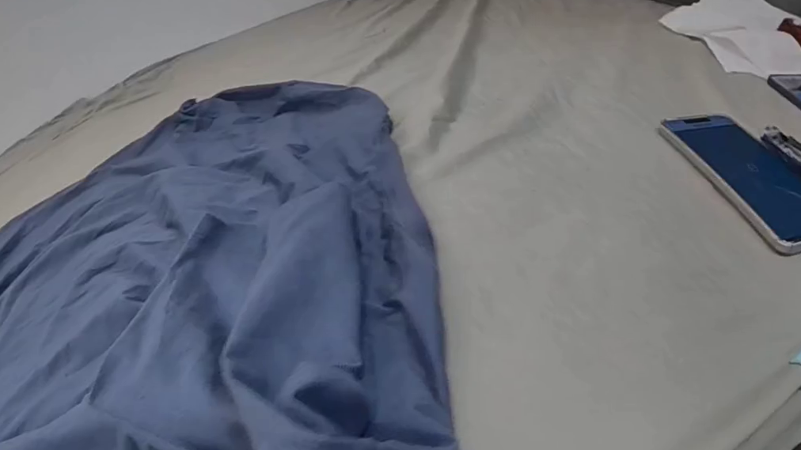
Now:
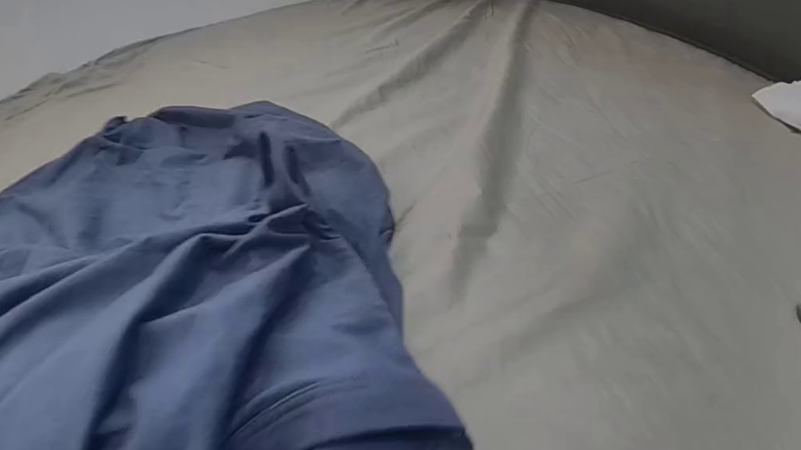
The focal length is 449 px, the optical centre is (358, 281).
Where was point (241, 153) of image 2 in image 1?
[288, 109]
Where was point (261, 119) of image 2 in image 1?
[298, 86]
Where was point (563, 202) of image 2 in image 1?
[497, 100]
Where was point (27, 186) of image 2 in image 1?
[119, 159]
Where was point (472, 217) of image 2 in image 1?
[440, 115]
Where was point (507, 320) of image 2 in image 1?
[461, 152]
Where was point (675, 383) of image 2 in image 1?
[561, 164]
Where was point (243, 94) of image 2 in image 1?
[274, 78]
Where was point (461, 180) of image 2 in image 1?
[433, 100]
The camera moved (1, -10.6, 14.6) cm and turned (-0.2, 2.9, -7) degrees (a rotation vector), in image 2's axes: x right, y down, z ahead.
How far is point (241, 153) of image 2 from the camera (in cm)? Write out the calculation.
Same point in image 1: (288, 109)
Lens distortion: too large to triangulate
Depth by eye ~ 32.3 cm
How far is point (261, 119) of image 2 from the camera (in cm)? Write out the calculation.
Same point in image 1: (298, 86)
Lens distortion: too large to triangulate
Depth by eye ~ 32.8 cm
